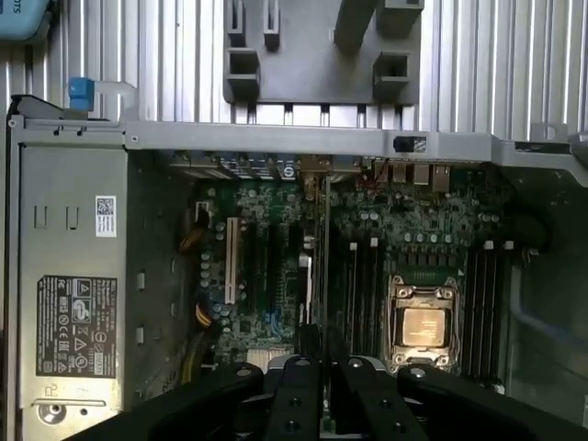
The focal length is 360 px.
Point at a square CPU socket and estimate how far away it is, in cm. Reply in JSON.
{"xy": [424, 325], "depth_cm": 36.7}
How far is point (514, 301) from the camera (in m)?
0.369
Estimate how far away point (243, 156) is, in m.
0.255
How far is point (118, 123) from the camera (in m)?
0.222
